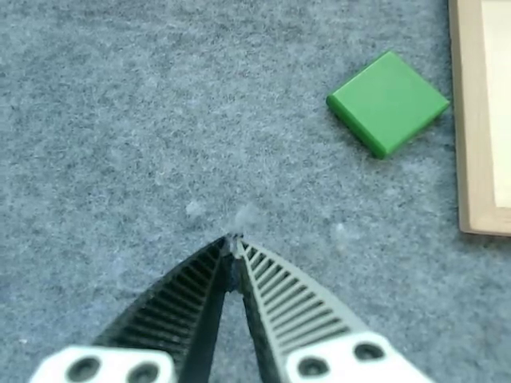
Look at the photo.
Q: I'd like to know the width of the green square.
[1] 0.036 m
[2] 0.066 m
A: [1] 0.036 m
